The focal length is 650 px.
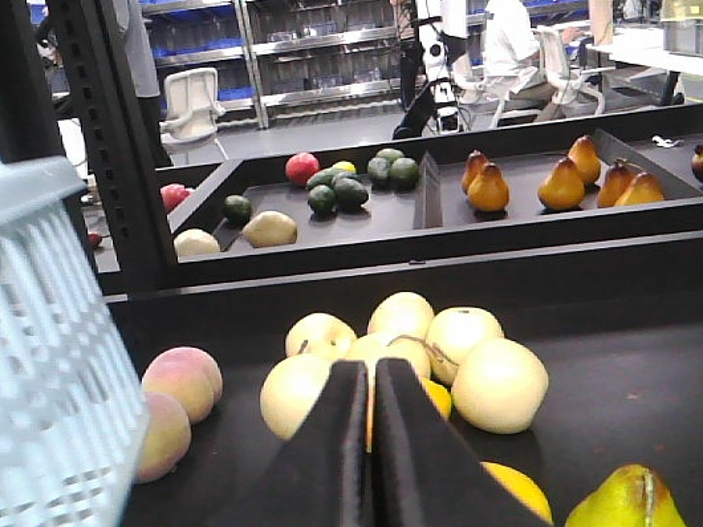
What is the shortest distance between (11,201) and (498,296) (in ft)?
1.995

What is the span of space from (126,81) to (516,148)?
38.41 inches

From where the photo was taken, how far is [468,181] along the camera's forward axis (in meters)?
1.225

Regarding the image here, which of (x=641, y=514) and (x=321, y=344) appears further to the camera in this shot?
(x=321, y=344)

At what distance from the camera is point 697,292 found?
777mm

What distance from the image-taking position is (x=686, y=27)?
7.599ft

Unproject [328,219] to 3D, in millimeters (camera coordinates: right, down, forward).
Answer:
(-45, -84, 1259)

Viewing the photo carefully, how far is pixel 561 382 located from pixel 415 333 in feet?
0.493

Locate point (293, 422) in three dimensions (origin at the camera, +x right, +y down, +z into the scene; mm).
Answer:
(-50, 138, 574)

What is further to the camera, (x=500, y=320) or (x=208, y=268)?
(x=208, y=268)

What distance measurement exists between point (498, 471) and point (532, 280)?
37.5 cm

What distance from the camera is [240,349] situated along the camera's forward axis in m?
0.812

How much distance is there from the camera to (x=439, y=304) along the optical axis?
0.810 m

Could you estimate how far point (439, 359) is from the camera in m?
0.632

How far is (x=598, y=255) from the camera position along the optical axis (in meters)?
0.775

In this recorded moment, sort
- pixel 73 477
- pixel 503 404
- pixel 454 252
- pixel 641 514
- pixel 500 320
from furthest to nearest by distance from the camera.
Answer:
1. pixel 454 252
2. pixel 500 320
3. pixel 503 404
4. pixel 641 514
5. pixel 73 477

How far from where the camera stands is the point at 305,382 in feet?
1.910

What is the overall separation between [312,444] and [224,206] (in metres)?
1.268

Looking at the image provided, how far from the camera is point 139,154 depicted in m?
0.843

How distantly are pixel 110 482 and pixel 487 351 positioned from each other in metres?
0.334

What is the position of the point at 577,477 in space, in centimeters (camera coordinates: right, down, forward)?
(17.8, 16.8, 52.1)

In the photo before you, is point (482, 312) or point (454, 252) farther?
point (454, 252)

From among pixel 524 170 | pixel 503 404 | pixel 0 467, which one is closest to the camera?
pixel 0 467
